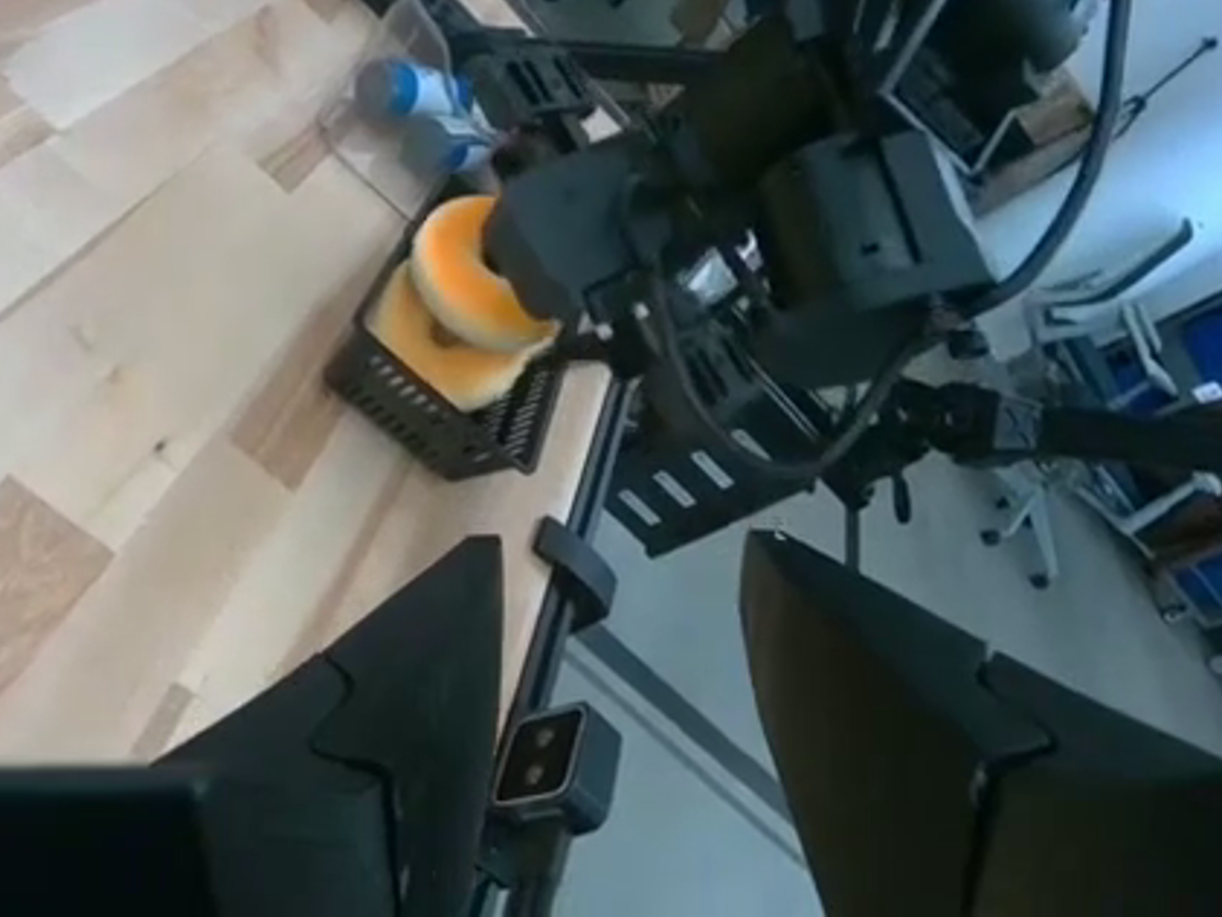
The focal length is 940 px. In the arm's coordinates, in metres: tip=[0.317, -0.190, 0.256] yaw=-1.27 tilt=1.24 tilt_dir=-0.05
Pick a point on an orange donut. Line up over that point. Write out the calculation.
Orange donut: at (468, 294)
Where the gripper would land: left of the picture
Offset right in the picture ~ 0.092 m
Offset up in the picture ~ 0.251 m
Picture right, in the arm's axes = (cos(yaw), sin(yaw)) = (cos(-1.27), sin(-1.27)) = (0.296, -0.955)
Picture up, in the arm's axes = (-sin(yaw), cos(yaw)) = (0.955, 0.296)
Move = offset right * picture right + offset up * picture up = 0.092 * (0.296, -0.955) + 0.251 * (0.955, 0.296) = (0.267, -0.014) m
New position = tip + move = (0.317, -0.190) + (0.267, -0.014) = (0.584, -0.204) m
Length of the move = sqrt(0.267**2 + (-0.014)**2) = 0.267 m
Already lined up (within 0.02 m)? 0.267 >= 0.02, so no
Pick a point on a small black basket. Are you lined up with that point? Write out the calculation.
Small black basket: at (468, 442)
Where the gripper would land: left of the picture
Offset right in the picture ~ 0.141 m
Offset up in the picture ~ 0.228 m
Picture right, in the arm's axes = (cos(yaw), sin(yaw)) = (cos(-1.27), sin(-1.27)) = (0.296, -0.955)
Picture up, in the arm's axes = (-sin(yaw), cos(yaw)) = (0.955, 0.296)
Move = offset right * picture right + offset up * picture up = 0.141 * (0.296, -0.955) + 0.228 * (0.955, 0.296) = (0.259, -0.067) m
New position = tip + move = (0.317, -0.190) + (0.259, -0.067) = (0.576, -0.257) m
Length of the move = sqrt(0.259**2 + (-0.067)**2) = 0.268 m
Lined up (within 0.02 m)? 0.268 >= 0.02, so no
